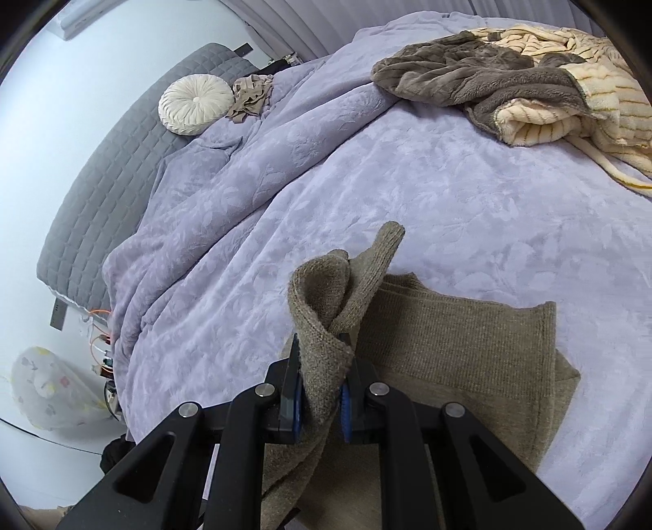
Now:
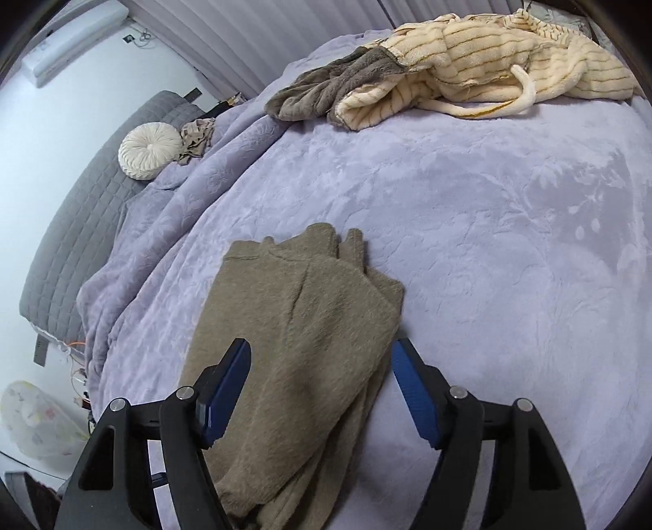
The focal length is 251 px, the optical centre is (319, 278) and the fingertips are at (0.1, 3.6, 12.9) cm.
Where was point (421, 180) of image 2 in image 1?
[605, 260]
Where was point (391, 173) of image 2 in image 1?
[577, 237]
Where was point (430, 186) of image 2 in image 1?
[609, 271]
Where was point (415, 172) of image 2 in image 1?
[599, 246]
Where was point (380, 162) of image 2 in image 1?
[564, 215]
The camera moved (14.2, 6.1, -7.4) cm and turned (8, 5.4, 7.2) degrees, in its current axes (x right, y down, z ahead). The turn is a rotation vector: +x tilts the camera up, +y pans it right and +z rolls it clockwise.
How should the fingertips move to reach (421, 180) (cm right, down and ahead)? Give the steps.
Match in image 1: (605, 260)
Lens distortion: too large to triangulate
Depth ≈ 20.8 cm
Right of the camera ≈ 9.6 cm
Down from the camera ≈ -9.1 cm
From the fingertips = (right, down, depth) - fingertips = (9.6, -9.1, 20.8) - (0.1, 3.6, 12.9) = (9.5, -12.7, 7.9) cm
Between the fingers? no
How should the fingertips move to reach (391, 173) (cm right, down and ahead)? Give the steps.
Match in image 1: (577, 237)
Lens distortion: too large to triangulate
Depth ≈ 23.3 cm
Right of the camera ≈ 7.4 cm
Down from the camera ≈ -10.7 cm
From the fingertips = (right, down, depth) - fingertips = (7.4, -10.7, 23.3) - (0.1, 3.6, 12.9) = (7.3, -14.3, 10.4) cm
Between the fingers? no
